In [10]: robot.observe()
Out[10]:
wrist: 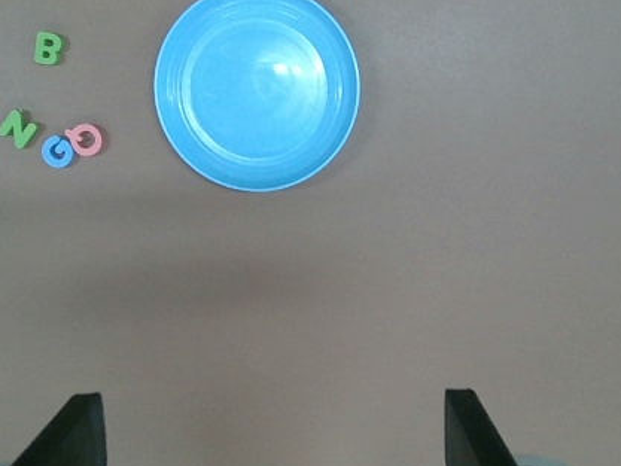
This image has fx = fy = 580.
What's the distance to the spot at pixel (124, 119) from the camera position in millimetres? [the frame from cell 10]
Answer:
577
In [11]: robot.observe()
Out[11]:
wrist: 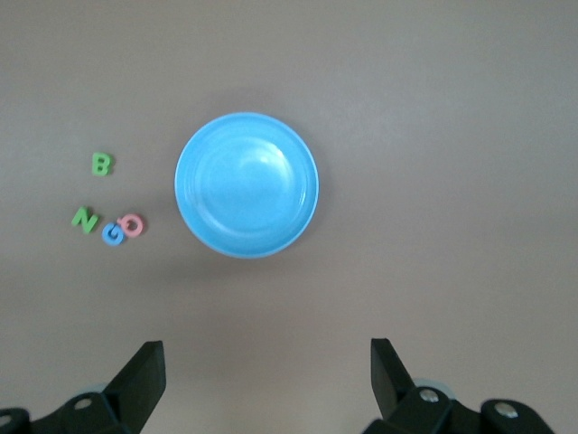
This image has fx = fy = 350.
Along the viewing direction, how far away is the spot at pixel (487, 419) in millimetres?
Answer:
94
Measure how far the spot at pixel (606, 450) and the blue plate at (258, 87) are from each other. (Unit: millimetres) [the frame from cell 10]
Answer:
540
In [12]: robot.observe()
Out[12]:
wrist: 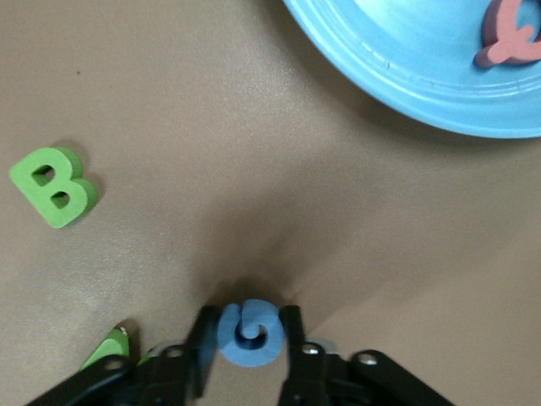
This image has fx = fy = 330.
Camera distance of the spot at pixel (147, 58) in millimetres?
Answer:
134
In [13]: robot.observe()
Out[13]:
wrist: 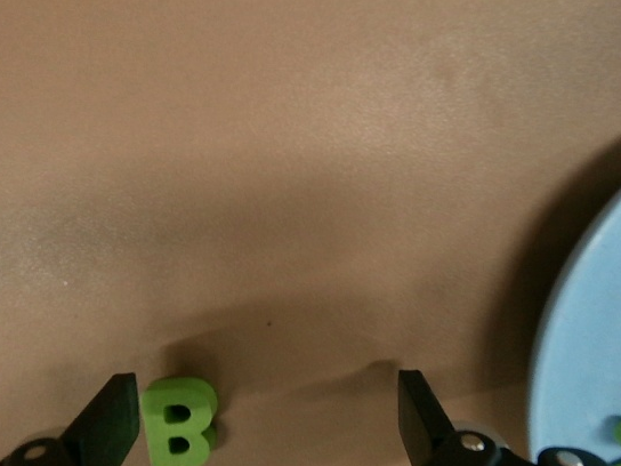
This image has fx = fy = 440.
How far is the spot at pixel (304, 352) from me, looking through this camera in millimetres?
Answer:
159
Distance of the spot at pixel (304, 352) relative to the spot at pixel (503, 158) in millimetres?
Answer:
95
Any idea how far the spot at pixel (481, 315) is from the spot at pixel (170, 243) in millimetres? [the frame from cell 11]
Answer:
482
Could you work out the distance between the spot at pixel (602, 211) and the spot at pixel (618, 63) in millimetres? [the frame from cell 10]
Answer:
149
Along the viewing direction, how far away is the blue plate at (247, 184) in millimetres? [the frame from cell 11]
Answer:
500
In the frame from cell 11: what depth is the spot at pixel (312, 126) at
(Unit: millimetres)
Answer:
486
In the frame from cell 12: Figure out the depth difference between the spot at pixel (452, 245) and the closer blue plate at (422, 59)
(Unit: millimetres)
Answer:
20
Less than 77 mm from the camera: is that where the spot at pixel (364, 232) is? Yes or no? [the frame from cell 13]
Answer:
no
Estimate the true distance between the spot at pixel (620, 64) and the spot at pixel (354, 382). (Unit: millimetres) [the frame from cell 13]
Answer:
138
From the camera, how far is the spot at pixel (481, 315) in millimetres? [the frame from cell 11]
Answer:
527
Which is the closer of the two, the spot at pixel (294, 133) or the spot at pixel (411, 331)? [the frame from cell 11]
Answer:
spot at pixel (294, 133)
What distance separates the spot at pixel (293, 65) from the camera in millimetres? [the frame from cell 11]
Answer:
472
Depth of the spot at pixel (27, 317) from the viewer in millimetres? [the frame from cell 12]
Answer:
154
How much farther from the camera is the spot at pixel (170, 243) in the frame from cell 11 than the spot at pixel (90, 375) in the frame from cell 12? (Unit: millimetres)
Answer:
419
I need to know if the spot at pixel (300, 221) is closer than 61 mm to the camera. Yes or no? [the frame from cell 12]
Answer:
no
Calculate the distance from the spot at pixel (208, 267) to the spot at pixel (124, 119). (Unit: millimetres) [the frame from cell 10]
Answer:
174
